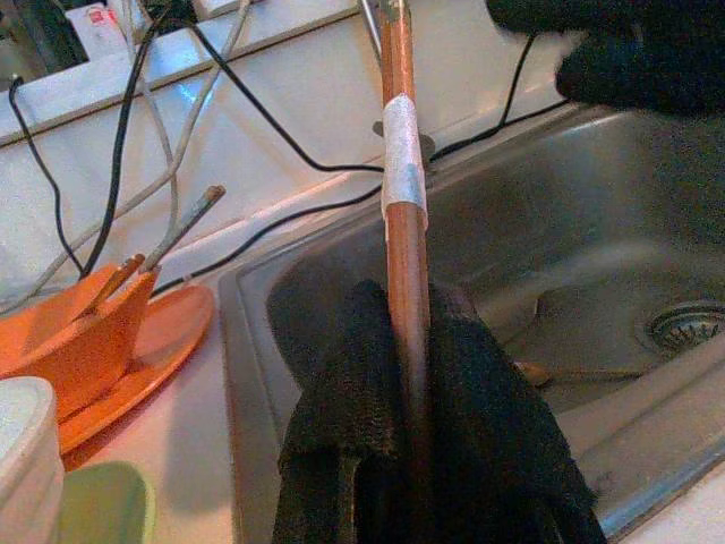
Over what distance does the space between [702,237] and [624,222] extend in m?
0.079

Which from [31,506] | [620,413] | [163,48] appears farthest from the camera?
[163,48]

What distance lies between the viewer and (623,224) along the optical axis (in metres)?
0.539

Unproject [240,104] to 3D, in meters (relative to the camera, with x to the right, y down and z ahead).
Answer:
(-0.133, -0.191, 0.499)

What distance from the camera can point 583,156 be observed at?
0.530 m

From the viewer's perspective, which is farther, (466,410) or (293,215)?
(293,215)

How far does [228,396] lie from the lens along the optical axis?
0.844 feet

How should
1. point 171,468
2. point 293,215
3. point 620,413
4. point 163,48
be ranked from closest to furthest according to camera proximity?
point 620,413
point 171,468
point 163,48
point 293,215

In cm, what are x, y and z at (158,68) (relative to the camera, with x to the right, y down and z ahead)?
(-20.3, -21.0, 45.2)

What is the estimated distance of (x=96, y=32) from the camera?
18.97 inches

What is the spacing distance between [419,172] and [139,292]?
26.2cm

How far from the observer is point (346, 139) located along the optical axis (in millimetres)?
554

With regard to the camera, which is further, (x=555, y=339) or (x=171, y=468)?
(x=555, y=339)

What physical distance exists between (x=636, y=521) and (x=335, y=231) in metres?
0.398

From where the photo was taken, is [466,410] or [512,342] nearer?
[466,410]

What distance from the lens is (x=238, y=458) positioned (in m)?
0.201

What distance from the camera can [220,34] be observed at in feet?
1.479

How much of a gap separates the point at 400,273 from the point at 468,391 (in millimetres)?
28

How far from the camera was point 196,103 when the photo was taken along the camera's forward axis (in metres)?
0.457

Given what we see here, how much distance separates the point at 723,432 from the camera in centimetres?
13.3

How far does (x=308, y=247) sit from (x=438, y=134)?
0.851ft

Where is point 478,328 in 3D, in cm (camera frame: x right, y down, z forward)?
(1.9, 0.8, 7.6)

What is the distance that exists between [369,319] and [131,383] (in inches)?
11.40
